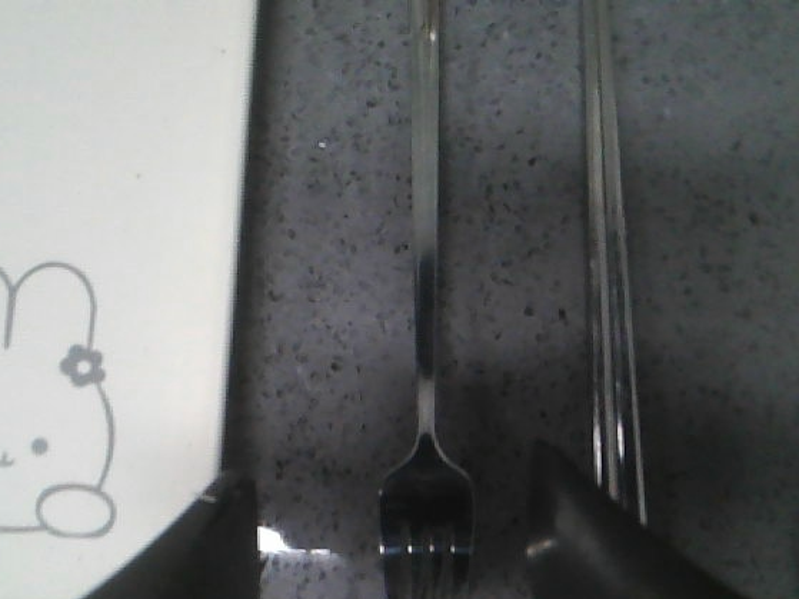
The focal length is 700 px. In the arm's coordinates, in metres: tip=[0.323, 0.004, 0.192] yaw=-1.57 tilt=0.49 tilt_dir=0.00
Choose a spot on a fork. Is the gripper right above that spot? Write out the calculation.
Fork: pixel (425, 493)
Spot straight below the gripper: (400, 482)
Gap right in the picture ~ 0.006 m
Gap up in the picture ~ -0.003 m
Picture right, in the arm's axes = (cos(yaw), sin(yaw)) = (cos(-1.57), sin(-1.57)) = (0.001, -1.000)
Picture up, in the arm's axes = (-sin(yaw), cos(yaw)) = (1.000, 0.001)
Move = gap right * picture right + gap up * picture up = 0.006 * (0.001, -1.000) + (-0.003) * (1.000, 0.001) = (-0.003, -0.006) m
Goal = tip + move = (0.323, 0.004) + (-0.003, -0.006) = (0.320, -0.002) m
Length of the move = sqrt((-0.003)**2 + (-0.006)**2) = 0.007 m
Lined up (within 0.02 m)? 0.007 < 0.02, so yes
